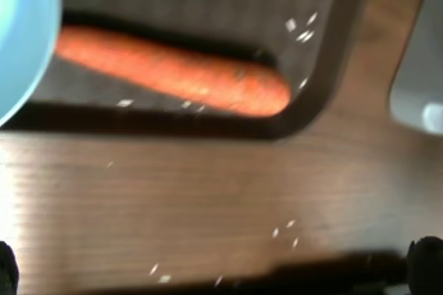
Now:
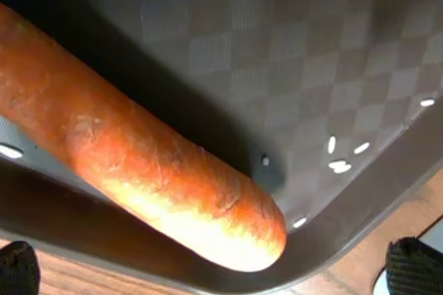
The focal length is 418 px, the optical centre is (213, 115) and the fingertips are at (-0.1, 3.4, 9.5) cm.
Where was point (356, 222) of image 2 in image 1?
[334, 64]
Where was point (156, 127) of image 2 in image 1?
[186, 53]
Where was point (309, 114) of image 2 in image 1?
[267, 14]
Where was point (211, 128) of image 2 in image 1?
[218, 45]
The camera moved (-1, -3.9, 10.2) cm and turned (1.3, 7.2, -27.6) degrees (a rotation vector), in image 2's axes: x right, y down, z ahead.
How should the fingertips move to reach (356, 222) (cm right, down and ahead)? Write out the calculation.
Match in image 1: (334, 64)
Lens distortion: small
Corrected for the turn = (334, 64) rotated by (-1.3, -7.2, 27.6) degrees = (288, 122)
Disparity in y = 122 - 222 = -100 px
Pixels from centre = 122 - 115 = 7 px
Depth = (focal length × move down - pixels from centre × move ahead) / disparity = (418 × (-3.9) - 7 × 10.2) / (-100) = (-1630.2 - 71.4) / (-100) = -1701.6 / (-100) = 17.0 cm
Right of the camera = (x - centre x) × depth / focal length = (356 - 213) × 17.0 / 418 = 5.8 cm
Down from the camera = (y - centre y) × depth / focal length = (222 - 115) × 17.0 / 418 = 4.4 cm
From the fingertips = (right, down, depth) - fingertips = (5.8, 4.4, 17.0) - (-0.1, 3.4, 9.5) = (5.9, 1.0, 7.5) cm
Would closing now pinch that exact spot? no
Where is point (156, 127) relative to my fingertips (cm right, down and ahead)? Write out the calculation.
Match in image 1: (186, 53)
Lens distortion: small
Corrected for the turn = (186, 53) rotated by (-1.3, -7.2, 27.6) degrees = (165, 44)
Disparity in y = 44 - 127 = -83 px
Pixels from centre = 44 - 115 = -71 px
Depth = (focal length × move down - pixels from centre × move ahead) / disparity = (418 × (-3.9) - (-71) × 10.2) / (-83) = (-1630.2 - (-724.2)) / (-83) = -906 / (-83) = 10.9 cm
Right of the camera = (x - centre x) × depth / focal length = (156 - 213) × 10.9 / 418 = -1.5 cm
Down from the camera = (y - centre y) × depth / focal length = (127 - 115) × 10.9 / 418 = 0.3 cm
From the fingertips = (right, down, depth) - fingertips = (-1.5, 0.3, 10.9) - (-0.1, 3.4, 9.5) = (-1.4, -3.1, 1.4) cm
Would closing now pinch that exact spot? no
